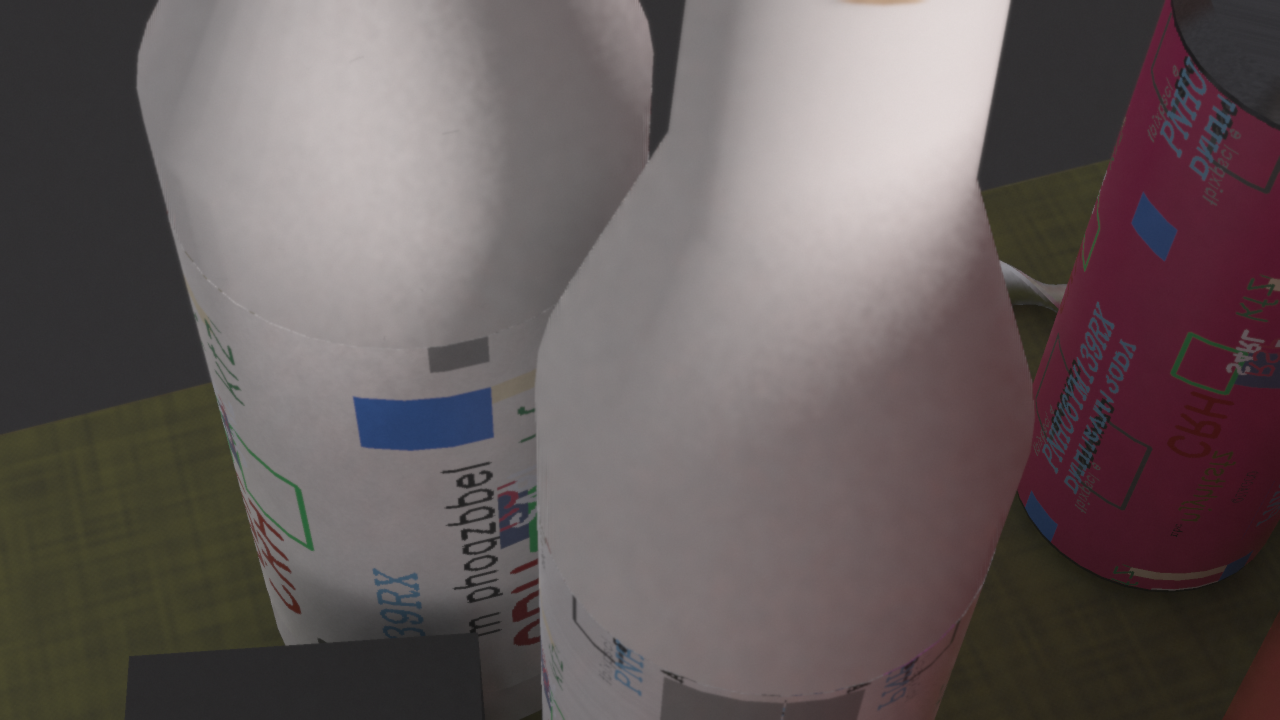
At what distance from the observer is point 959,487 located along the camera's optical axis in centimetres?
20.9

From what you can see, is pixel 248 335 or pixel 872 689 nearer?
pixel 872 689

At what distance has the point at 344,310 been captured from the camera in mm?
245

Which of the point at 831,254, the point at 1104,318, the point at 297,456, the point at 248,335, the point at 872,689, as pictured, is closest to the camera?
the point at 831,254

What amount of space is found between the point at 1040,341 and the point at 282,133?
219 mm

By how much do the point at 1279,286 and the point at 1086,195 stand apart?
0.469 ft

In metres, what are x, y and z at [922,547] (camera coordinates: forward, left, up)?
(0.211, -0.031, -0.021)

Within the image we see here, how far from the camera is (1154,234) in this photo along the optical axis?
299 mm

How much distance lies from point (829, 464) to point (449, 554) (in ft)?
0.36

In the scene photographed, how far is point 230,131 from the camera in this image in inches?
9.18

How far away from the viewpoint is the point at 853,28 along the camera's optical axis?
161mm

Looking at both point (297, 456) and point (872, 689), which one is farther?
point (297, 456)

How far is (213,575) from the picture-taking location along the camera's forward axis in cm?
36.7

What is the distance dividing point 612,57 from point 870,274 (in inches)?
2.77

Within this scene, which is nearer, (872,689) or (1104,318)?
(872,689)

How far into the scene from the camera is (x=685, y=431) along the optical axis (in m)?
0.20

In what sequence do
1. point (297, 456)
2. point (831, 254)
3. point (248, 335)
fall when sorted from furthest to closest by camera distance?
point (297, 456) → point (248, 335) → point (831, 254)

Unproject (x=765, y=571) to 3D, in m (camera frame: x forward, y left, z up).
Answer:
(0.208, -0.014, -0.023)

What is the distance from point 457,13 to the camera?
0.22m

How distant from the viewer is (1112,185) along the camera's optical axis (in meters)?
0.31

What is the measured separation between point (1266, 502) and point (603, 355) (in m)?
0.18

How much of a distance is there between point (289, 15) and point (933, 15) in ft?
0.30

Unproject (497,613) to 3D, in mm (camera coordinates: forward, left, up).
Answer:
(315, 24, -42)
